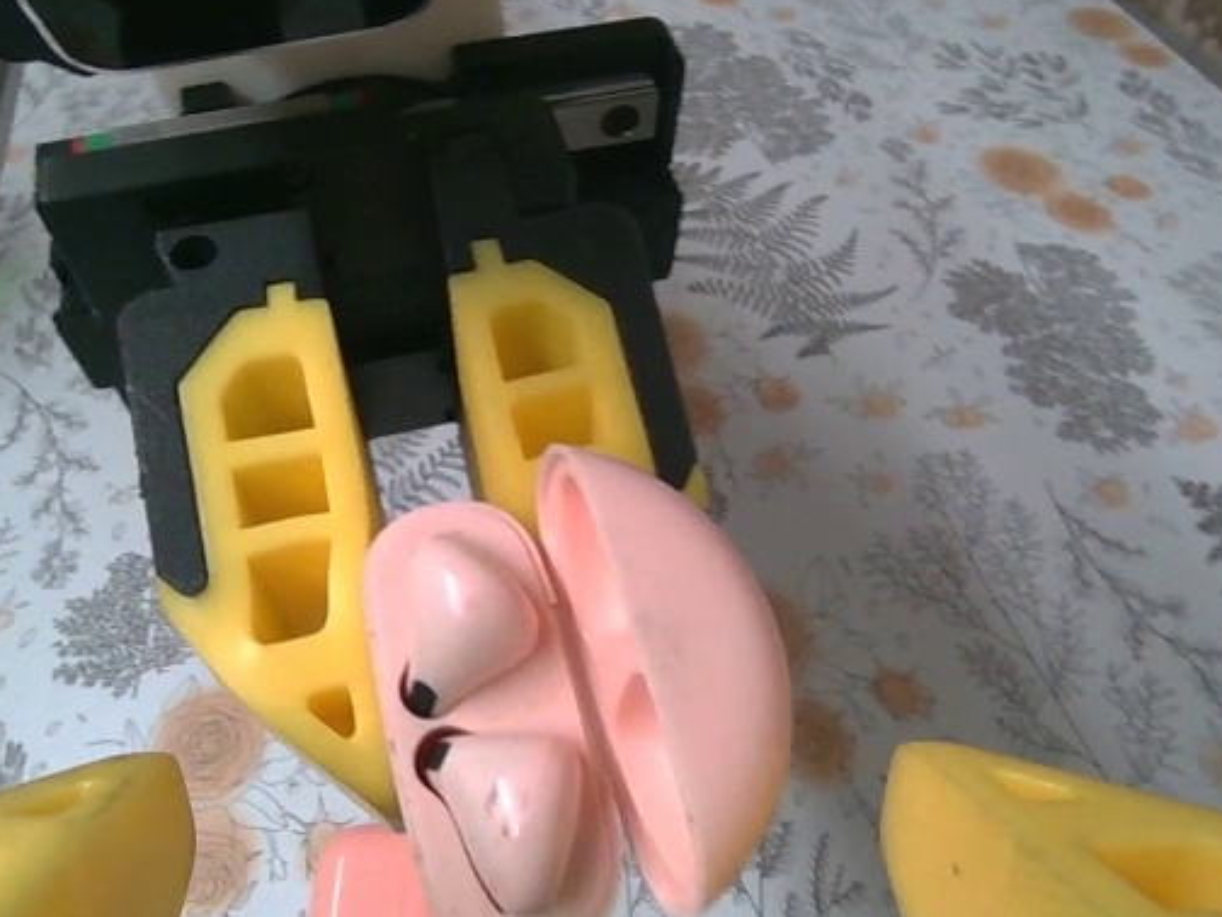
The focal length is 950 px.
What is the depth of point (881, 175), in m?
0.509
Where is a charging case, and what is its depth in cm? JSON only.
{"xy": [655, 670], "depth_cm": 8.4}
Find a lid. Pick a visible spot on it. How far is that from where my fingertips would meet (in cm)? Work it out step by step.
Where the fingertips would meet: at (538, 794), depth: about 9.3 cm
Lid: at (672, 614), depth: about 8.6 cm
Forward = object depth - fingertip depth = 8.6 - 9.3 = -0.7 cm
Right of the fingertips: about 1.2 cm
Down from the fingertips: about -1.9 cm
Distance = sqrt(forward^2 + right^2 + down^2) = sqrt((-0.7)^2 + 1.2^2 + (-1.9)^2) = 2.4 cm
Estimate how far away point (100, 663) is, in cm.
34.3
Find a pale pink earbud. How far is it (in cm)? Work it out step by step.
Location: (510, 792)
Opposite edges: (503, 736), (503, 910)
Size in the image = 910 - 736 = 174 px
Real size: about 1.6 cm
Distance from the camera = focal length * real size / size in the image = 950 * 1.6 / 174 = 8.7 cm
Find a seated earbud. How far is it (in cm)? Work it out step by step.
Location: (478, 622)
Opposite edges: (468, 695), (476, 547)
Size in the image = sqrt((476 - 468)^2 + (695 - 547)^2) = 148 px
Real size: about 1.5 cm
Distance from the camera = focal length * real size / size in the image = 950 * 1.5 / 148 = 9.6 cm
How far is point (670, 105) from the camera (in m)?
0.146
